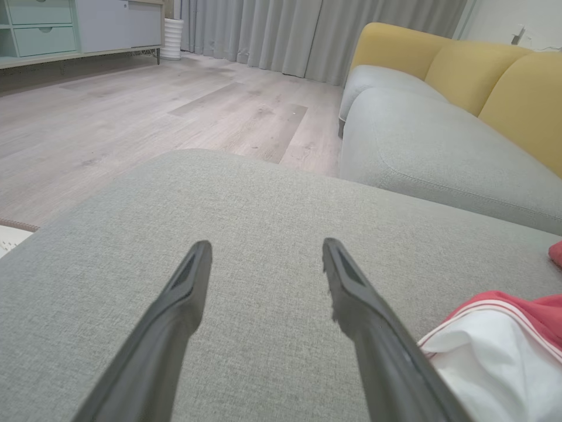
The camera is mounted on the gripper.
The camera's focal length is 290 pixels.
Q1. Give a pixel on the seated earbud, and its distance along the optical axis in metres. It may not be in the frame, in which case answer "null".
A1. null

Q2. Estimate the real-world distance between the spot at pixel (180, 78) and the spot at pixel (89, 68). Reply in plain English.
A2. Straight-line distance, the spot at pixel (180, 78) to the spot at pixel (89, 68): 0.68 m.

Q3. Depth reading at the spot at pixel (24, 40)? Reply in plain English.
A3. The camera sees the spot at pixel (24, 40) at a depth of 1.41 m.

